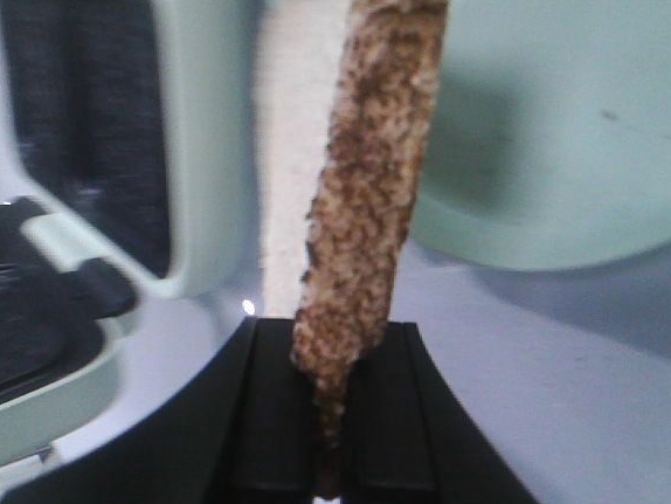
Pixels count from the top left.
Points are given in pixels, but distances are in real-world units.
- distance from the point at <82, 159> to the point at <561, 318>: 0.260 metres
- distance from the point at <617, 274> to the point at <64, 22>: 0.281 metres
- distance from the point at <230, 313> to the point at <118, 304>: 0.078 metres
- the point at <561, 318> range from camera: 0.186 metres
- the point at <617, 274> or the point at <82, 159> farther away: the point at <82, 159>
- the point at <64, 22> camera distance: 0.291 metres
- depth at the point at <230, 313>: 0.340 metres
